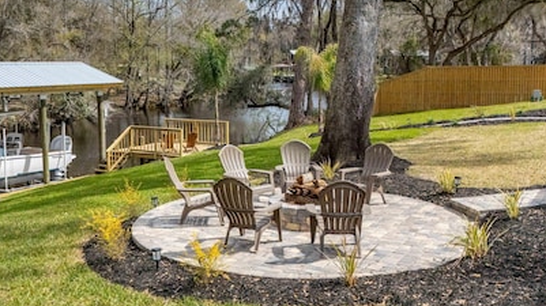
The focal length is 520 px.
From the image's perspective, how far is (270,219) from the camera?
6.03 m

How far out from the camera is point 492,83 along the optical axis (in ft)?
78.4

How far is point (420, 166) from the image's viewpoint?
1052cm

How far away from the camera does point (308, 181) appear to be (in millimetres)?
7264

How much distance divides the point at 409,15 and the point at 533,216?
2955 cm

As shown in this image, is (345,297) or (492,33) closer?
(345,297)

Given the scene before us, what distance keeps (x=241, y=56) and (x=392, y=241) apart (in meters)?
28.8

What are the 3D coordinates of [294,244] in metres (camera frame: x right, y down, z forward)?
(0.24, 1.04, 6.11)

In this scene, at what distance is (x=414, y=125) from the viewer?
17.5m

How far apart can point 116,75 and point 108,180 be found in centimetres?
2525

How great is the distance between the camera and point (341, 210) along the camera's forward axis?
5.61 meters

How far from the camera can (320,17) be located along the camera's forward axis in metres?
29.0

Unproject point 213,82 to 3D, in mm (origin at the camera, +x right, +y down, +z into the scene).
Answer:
(-2572, -3027, 22139)

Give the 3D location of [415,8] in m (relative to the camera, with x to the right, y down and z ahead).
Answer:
(7.10, -7.24, 26.68)

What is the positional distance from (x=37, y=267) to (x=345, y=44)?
21.8 feet

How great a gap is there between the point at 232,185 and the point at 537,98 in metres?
20.7

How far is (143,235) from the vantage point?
6.36 m

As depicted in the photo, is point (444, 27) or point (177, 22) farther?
point (177, 22)

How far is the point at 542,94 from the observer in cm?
2368

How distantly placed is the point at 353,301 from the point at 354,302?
0.02 metres

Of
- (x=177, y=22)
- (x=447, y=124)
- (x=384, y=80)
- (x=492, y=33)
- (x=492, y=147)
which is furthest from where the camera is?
(x=177, y=22)

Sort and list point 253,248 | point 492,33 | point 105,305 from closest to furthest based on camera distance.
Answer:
point 105,305 < point 253,248 < point 492,33
